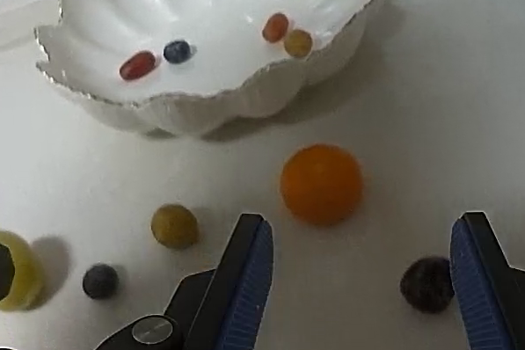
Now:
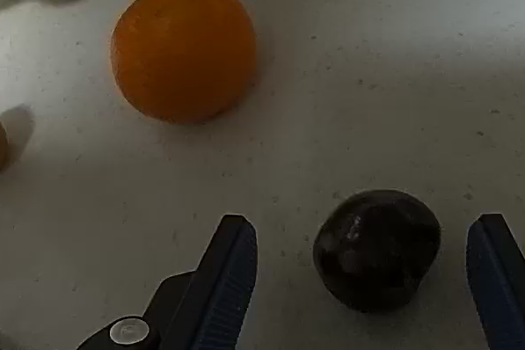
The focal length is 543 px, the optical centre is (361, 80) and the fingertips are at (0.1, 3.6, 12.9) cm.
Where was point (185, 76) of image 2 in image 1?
[330, 200]
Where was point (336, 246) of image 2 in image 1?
[399, 300]
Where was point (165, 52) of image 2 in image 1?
[317, 186]
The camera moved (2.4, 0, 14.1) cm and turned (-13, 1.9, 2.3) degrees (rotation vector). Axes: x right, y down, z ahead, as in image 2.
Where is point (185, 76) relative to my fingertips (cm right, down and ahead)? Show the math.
Same point in image 1: (330, 200)
Lens distortion: small
Without the rotation = (330, 200) rotated by (13, -1.9, -2.3) degrees = (315, 77)
Disparity in x = 315 − 185 = 130 px
Pixels from centre = 315 − 361 = -46 px
Depth = (focal length × move right − pixels from centre × move ahead) / disparity = (543 × 2.4 − (-46) × 14.1) / 130 = (1303.2 − (-648.6)) / 130 = 1951.8 / 130 = 15.0 cm
Right of the camera = (x − centre x) × depth / focal length = (185 − 361) × 15.0 / 543 = -4.9 cm
Down from the camera = (y − centre y) × depth / focal length = (76 − 80) × 15.0 / 543 = -0.1 cm
From the fingertips = (right, down, depth) − fingertips = (-4.9, -0.1, 15.0) − (0.1, 3.6, 12.9) = (-5.0, -3.7, 2.1) cm
Between the fingers? no
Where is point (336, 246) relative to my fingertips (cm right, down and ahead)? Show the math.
Same point in image 1: (399, 300)
Lens distortion: too large to triangulate
Depth by eye ≈ 11.6 cm
Right of the camera ≈ -0.6 cm
Down from the camera ≈ 3.7 cm
From the fingertips = (right, down, depth) − fingertips = (-0.6, 3.7, 11.6) − (0.1, 3.6, 12.9) = (-0.7, 0.1, -1.3) cm
Between the fingers? yes
